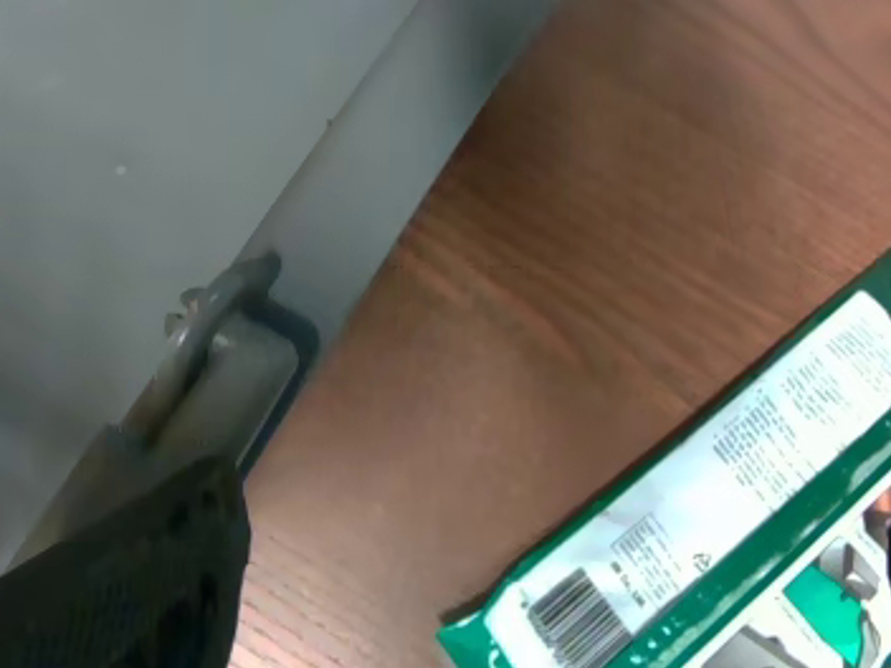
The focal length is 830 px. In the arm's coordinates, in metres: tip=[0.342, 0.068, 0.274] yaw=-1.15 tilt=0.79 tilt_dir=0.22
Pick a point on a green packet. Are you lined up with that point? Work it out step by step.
Green packet: pixel (712, 578)
Going straight down, the gripper lands at: (426, 501)
Gap right in the picture ≈ 0.124 m
Gap up in the picture ≈ -0.031 m
Picture right, in the arm's axes = (cos(yaw), sin(yaw)) = (cos(-1.15), sin(-1.15)) = (0.408, -0.913)
Picture up, in the arm's axes = (-sin(yaw), cos(yaw)) = (0.913, 0.408)
Move = gap right × picture right + gap up × picture up = 0.124 × (0.408, -0.913) + (-0.031) × (0.913, 0.408) = (0.022, -0.126) m
New position = tip + move = (0.342, 0.068) + (0.022, -0.126) = (0.364, -0.058) m
Distance to move = √(0.022² + (-0.126)²) = 0.128 m
Lined up (within 0.02 m)? 0.128 ≥ 0.02, so no
